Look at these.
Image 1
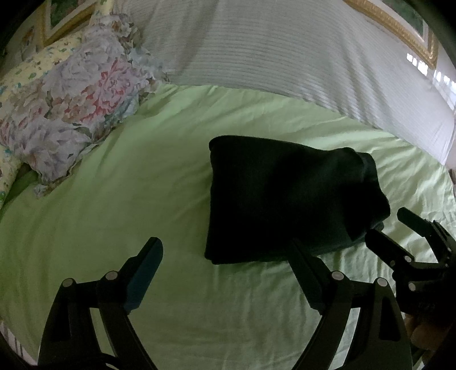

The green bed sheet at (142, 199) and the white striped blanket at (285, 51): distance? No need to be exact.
About 410 mm
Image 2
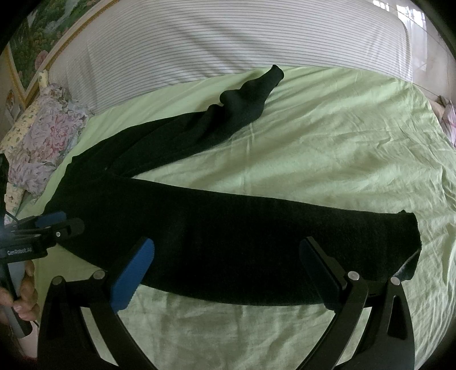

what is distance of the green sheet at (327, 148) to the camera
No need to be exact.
About 228 mm
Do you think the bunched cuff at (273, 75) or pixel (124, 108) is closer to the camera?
The bunched cuff at (273, 75)
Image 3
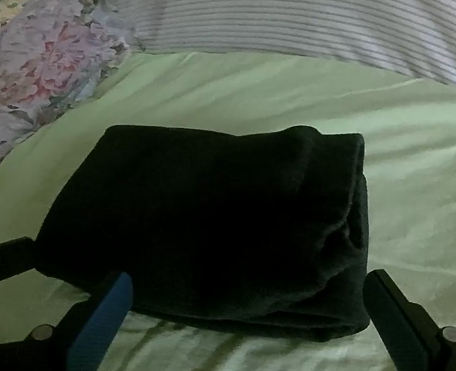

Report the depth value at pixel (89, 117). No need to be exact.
About 389 mm
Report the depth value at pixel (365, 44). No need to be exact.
About 330 mm
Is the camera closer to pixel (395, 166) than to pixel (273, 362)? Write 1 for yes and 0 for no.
0
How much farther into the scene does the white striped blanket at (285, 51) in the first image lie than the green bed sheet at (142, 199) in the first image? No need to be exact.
About 67 mm
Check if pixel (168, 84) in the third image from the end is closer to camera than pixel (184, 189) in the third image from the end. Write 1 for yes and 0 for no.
0
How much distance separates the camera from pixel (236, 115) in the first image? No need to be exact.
About 320 mm
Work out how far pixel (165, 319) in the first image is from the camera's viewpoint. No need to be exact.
About 135 mm
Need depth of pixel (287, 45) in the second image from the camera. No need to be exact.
About 277 mm
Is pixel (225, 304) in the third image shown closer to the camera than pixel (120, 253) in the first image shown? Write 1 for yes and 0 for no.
1
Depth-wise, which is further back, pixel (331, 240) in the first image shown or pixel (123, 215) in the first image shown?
Pixel (123, 215) in the first image shown
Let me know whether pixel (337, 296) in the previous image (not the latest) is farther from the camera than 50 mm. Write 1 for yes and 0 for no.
1
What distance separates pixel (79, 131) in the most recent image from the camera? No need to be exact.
About 371 mm
